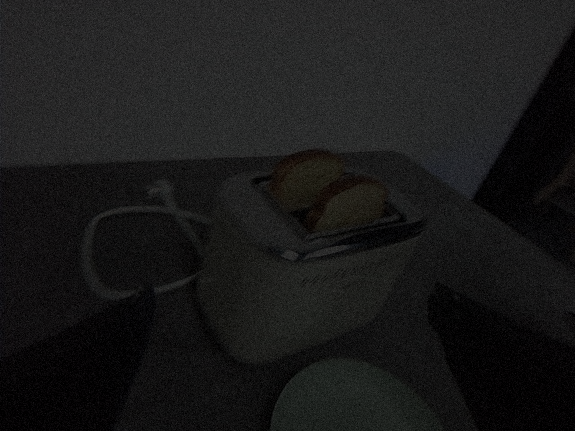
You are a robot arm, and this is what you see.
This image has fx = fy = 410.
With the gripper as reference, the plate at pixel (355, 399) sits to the right.
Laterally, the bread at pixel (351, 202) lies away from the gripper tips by 6.1 centimeters to the right.
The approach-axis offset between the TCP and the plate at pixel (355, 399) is 25.2 centimeters.
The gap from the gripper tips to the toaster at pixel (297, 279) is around 27.0 centimeters.
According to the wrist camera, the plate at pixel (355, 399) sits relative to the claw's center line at 29.0 centimeters down.
